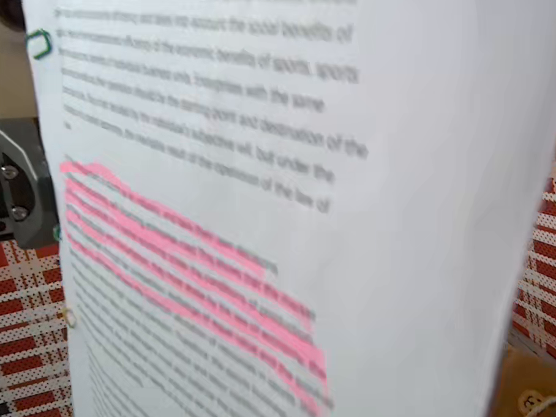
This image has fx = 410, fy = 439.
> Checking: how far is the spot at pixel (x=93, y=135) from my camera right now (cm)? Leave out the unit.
15.6
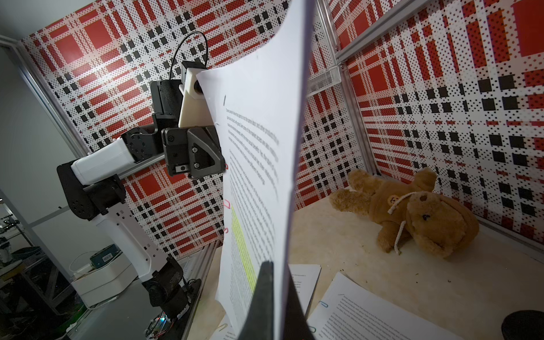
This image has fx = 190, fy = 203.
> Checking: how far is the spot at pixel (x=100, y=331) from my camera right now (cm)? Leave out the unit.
65.5
